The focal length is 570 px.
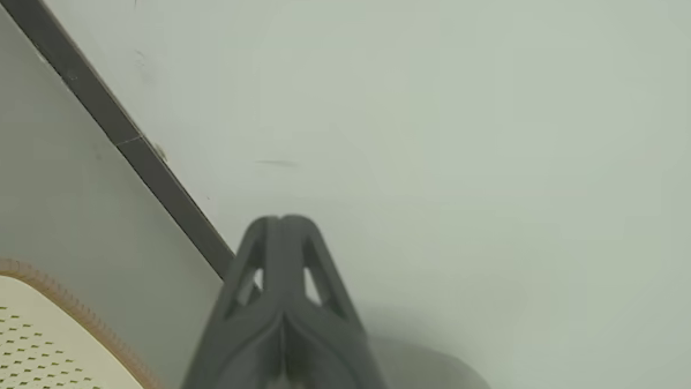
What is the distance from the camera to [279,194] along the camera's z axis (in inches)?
28.26

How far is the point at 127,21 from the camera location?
58.6cm

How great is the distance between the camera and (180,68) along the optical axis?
615mm

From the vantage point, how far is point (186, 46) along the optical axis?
59.4cm

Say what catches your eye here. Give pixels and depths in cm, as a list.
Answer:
- basket (14,376): 44.4 cm

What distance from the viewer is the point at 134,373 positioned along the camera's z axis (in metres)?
0.45

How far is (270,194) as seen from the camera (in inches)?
28.43

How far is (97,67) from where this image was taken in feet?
2.06
